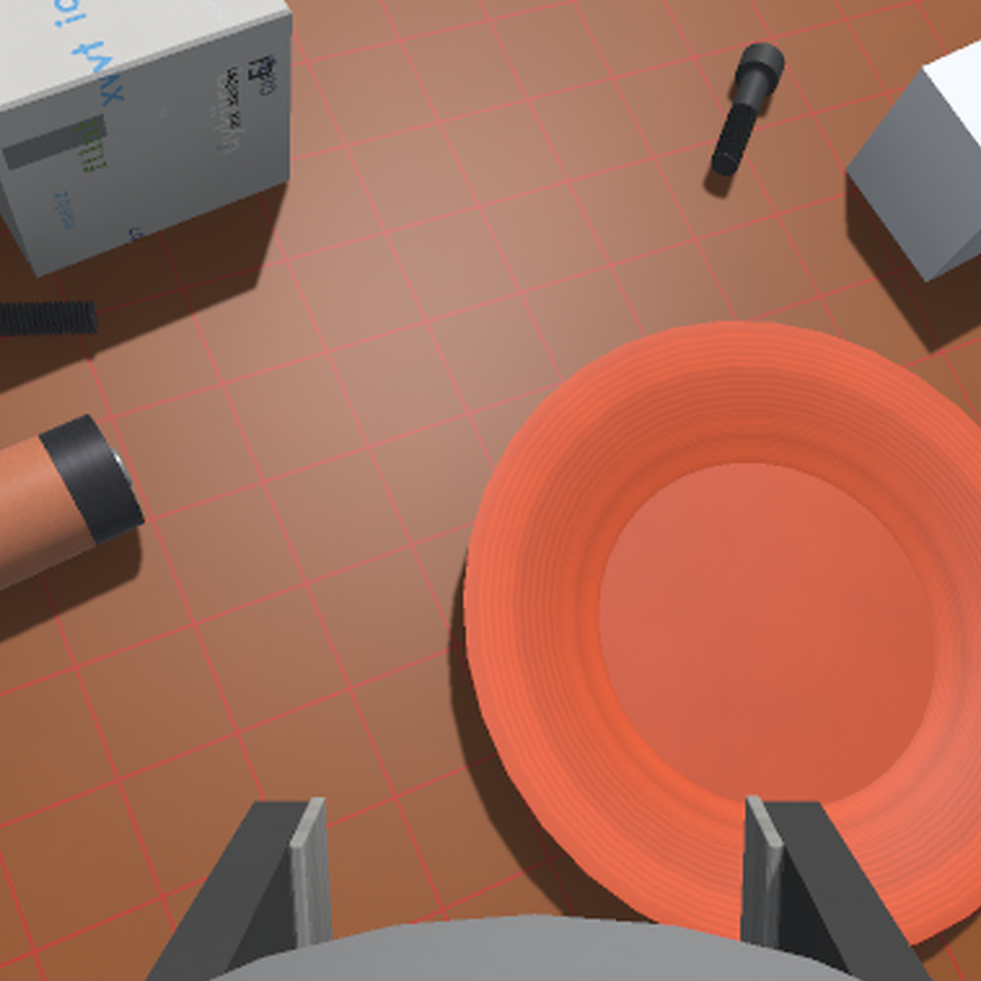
the plate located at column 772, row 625 depth from viewpoint: 27.4 cm
the bolt located at column 746, row 104 relative to gripper: 5.7 cm to the right, 12.8 cm up and 20.2 cm forward
the box located at column 110, row 110 approach depth from the fingertips: 11.4 cm
the box located at column 110, row 110 in-plane gripper correction: 8.7 cm to the left and 11.1 cm up
left/right shift for the plate: 5.8 cm to the right
the surface at column 666, row 415 left or right of hand: Right
wrist frame vert delta from the gripper axis to the surface at column 666, row 415: 4.8 cm up
